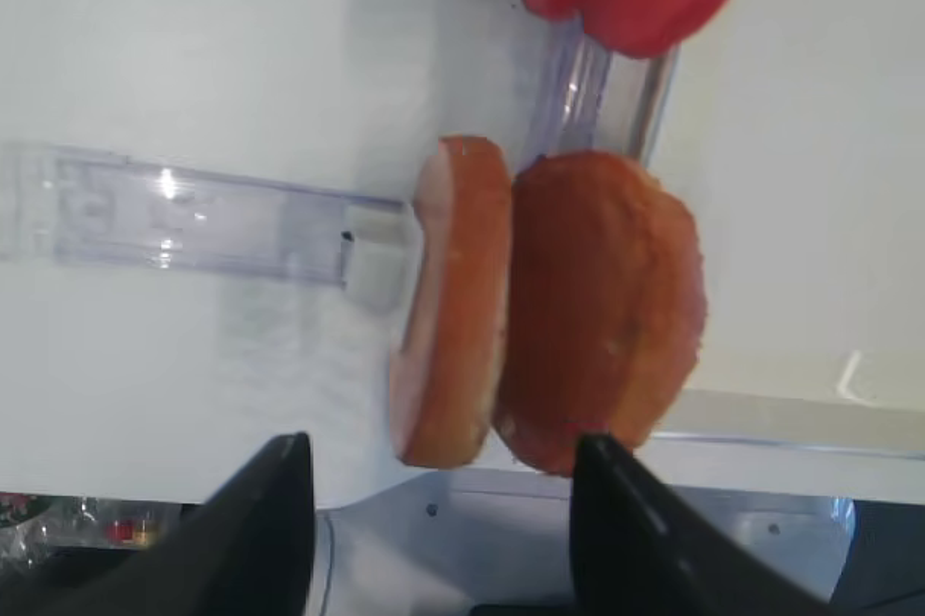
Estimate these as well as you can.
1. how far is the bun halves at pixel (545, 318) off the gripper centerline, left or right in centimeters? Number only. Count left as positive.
-3.1
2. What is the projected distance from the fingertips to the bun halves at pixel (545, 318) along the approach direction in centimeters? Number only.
9.5
